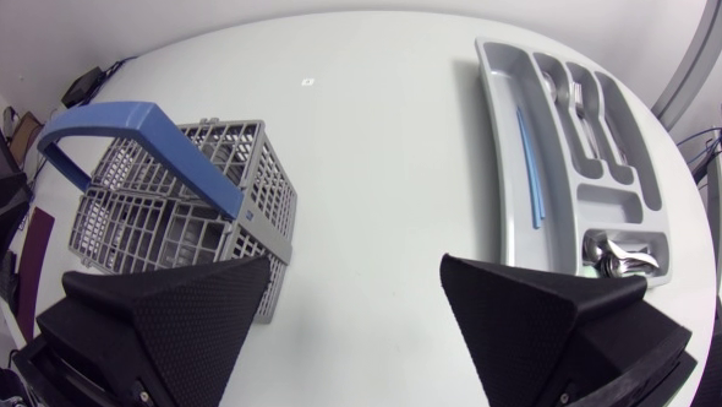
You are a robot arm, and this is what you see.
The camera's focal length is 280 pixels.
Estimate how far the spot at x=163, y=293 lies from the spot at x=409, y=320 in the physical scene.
22.5 cm.
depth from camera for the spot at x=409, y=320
23.6 cm.
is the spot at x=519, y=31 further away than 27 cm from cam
Yes.
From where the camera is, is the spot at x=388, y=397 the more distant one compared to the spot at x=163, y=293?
Yes.
